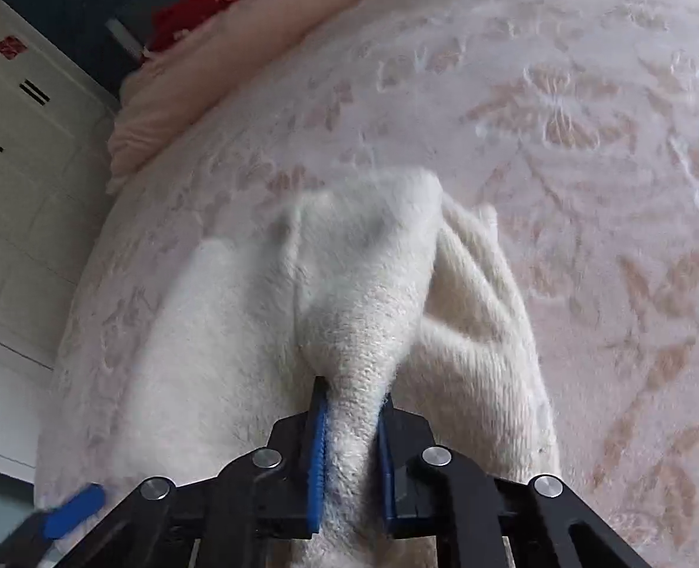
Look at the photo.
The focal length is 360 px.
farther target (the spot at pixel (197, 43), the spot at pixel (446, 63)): spot at pixel (197, 43)
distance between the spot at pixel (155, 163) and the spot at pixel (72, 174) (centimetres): 105.7
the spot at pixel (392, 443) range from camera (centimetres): 8.5
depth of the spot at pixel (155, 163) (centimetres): 82.4
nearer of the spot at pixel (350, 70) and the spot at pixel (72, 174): spot at pixel (350, 70)
